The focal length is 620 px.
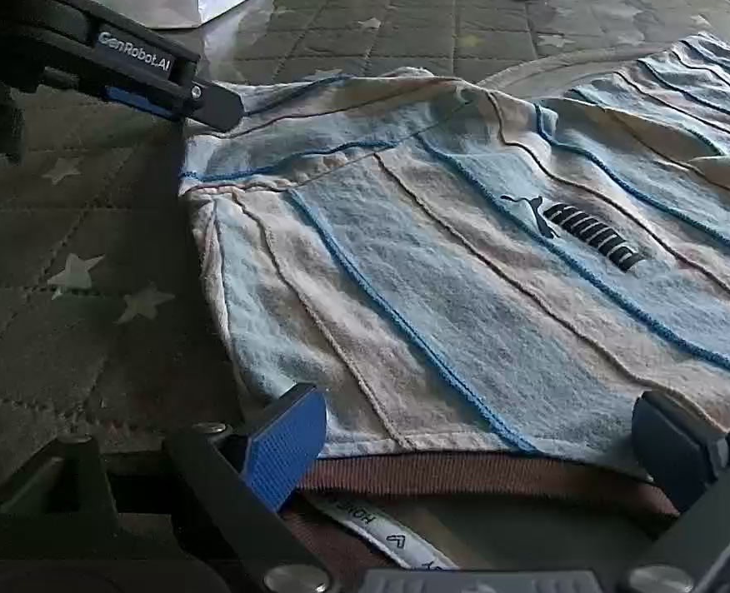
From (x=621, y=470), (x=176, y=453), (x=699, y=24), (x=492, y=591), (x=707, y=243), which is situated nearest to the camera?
(x=492, y=591)

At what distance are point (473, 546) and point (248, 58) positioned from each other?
1.107 ft

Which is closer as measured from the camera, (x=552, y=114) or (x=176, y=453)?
(x=176, y=453)

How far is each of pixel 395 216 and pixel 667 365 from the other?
114 millimetres

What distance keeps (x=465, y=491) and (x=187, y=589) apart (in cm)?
9.8

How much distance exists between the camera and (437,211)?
236mm

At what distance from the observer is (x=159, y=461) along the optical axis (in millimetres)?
94

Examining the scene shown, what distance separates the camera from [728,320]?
7.33 inches

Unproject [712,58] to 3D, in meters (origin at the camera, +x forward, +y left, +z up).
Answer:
(0.351, -0.232, 0.162)

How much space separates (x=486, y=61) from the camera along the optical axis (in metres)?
0.36

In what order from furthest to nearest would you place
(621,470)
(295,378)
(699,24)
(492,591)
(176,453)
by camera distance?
1. (699,24)
2. (295,378)
3. (621,470)
4. (176,453)
5. (492,591)

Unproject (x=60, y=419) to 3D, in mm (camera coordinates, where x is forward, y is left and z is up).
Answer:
(179, 99, -40)

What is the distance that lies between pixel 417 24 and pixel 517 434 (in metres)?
0.34

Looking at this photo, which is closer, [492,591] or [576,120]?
[492,591]

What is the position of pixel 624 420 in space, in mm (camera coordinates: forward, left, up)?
(158, -70, -35)

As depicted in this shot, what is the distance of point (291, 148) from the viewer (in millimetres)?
269

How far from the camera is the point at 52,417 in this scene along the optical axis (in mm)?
179

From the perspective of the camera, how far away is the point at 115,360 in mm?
195

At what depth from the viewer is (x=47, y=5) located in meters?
0.17

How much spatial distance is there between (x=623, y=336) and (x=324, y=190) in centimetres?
12.9

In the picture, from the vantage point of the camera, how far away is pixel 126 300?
0.22 metres

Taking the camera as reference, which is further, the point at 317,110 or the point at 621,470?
the point at 317,110

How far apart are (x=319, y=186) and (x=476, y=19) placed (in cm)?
25.3
